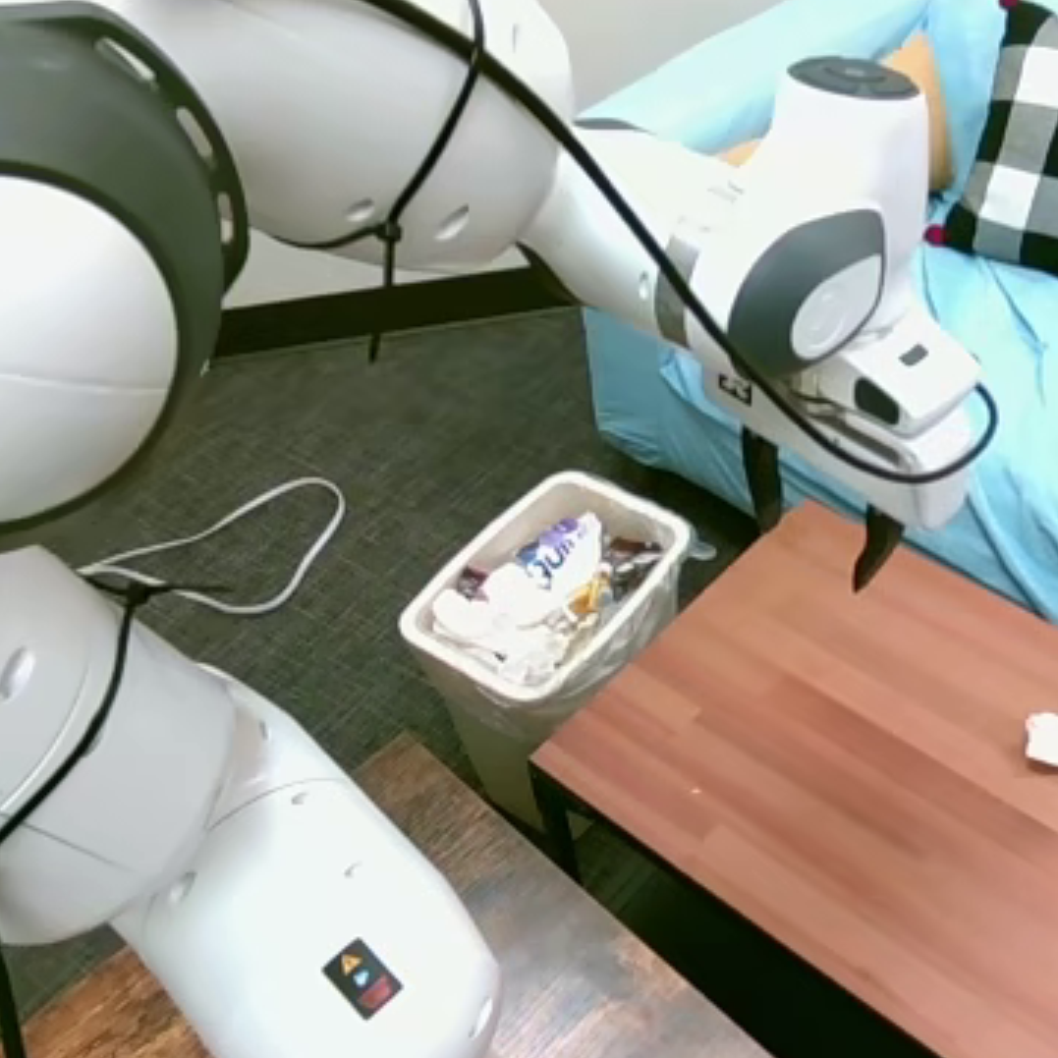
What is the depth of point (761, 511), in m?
0.847
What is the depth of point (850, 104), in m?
0.568
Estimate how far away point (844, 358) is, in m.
0.659
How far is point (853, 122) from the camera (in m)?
0.569
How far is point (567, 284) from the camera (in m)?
0.629
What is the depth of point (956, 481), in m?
0.703
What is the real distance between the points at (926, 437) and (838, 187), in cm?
16.2
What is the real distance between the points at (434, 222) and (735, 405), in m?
0.434
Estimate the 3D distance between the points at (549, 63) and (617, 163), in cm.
23.2
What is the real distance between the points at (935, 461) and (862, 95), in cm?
20.9
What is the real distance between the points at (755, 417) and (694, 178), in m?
0.226
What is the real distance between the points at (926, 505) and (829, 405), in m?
0.088
